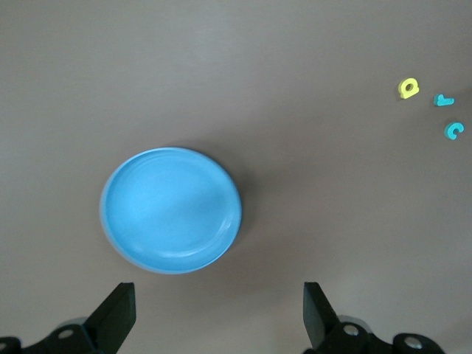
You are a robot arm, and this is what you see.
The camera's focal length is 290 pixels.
Q: Measure the width of the blue plate from the image.
A: 7.9 in.
Q: In this picture, how far from the camera is the blue plate?
A: 16.8 in.
